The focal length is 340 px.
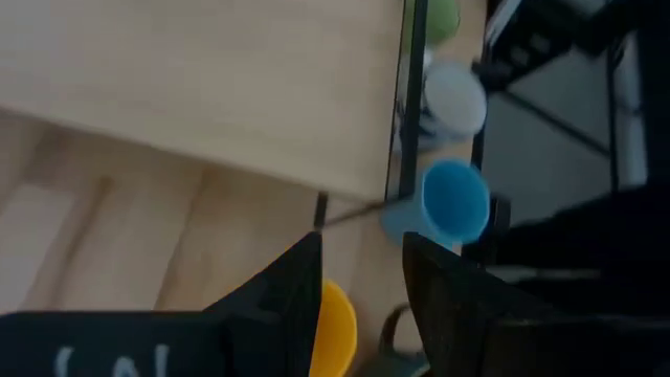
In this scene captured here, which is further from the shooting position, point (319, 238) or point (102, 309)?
point (102, 309)

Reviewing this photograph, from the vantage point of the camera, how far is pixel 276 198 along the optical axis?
36.7 cm

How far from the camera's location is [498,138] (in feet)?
5.700

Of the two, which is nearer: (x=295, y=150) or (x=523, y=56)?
(x=295, y=150)

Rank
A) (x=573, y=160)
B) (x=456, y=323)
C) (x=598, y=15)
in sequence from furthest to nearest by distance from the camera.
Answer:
(x=573, y=160), (x=598, y=15), (x=456, y=323)

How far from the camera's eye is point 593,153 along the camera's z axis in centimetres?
204.9

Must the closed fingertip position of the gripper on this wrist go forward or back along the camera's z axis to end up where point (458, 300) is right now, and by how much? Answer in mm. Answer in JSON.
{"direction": "back", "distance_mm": 40}

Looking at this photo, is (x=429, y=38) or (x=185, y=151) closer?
(x=185, y=151)

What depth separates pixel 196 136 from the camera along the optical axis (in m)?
0.206

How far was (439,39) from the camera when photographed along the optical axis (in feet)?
1.251

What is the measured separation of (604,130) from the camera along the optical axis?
2.162 m

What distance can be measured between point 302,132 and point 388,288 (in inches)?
9.40

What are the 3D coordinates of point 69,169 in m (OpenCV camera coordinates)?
(-0.237, -0.020, 0.297)

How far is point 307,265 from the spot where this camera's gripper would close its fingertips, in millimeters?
34

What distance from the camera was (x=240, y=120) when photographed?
0.719 feet

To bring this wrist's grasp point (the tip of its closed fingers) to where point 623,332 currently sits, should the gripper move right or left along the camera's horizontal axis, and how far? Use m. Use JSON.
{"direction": "right", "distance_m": 0.020}

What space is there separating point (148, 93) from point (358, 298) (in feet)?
0.941

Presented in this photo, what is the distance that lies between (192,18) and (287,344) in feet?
0.762

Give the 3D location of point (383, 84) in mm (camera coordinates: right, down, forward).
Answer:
(37, -87, 273)

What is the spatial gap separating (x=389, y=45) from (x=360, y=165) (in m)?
0.113

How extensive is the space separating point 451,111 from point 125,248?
344 millimetres

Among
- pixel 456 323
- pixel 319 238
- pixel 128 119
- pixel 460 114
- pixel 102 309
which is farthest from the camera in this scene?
pixel 460 114

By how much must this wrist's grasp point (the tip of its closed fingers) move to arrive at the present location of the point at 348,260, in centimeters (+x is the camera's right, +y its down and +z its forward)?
(0.2, 5.8, 27.4)

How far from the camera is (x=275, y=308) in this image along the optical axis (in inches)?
2.37

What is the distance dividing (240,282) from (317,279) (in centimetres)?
26.8

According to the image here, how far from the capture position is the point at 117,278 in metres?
0.294

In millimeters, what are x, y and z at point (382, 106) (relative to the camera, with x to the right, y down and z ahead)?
(36, -67, 268)
